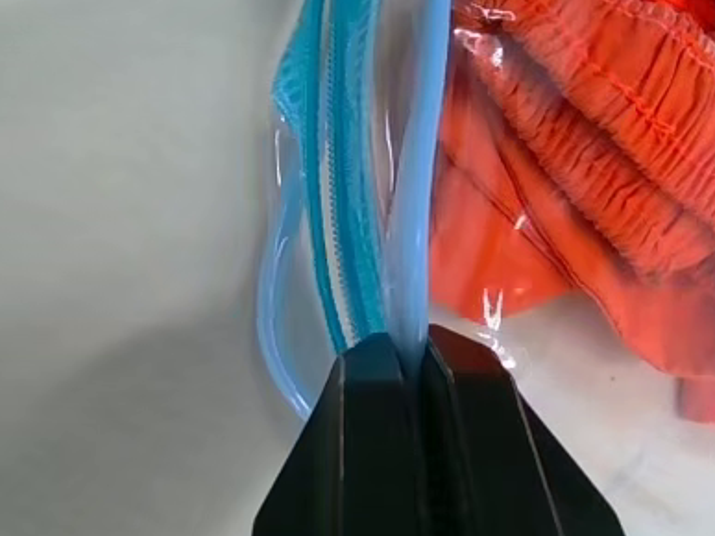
Work out how much farther the point at (19, 396) lies from the camera than the point at (438, 363) does. In centimeters, please.
Answer:
About 4cm
Work out how much farther the cloth at (667, 121) lies from the camera than the point at (481, 499) does. In centimeters, please.
Answer:
About 6cm
Is the point at (649, 265) at less than 8.3cm from the camera? (yes/no)
Answer:
No
Give me the direct distance from the point at (481, 26) to the cloth at (667, 121). In centimeters, please.
Answer:
About 4cm
Estimate the camera's range to the point at (573, 211). In centimeters, please.
Answer:
About 13cm
what depth is the point at (481, 26) at
In centimeters, please.
Answer:
About 13cm
How far away from the viewer does the point at (638, 48) sit, in centimeters?
Answer:
About 12cm
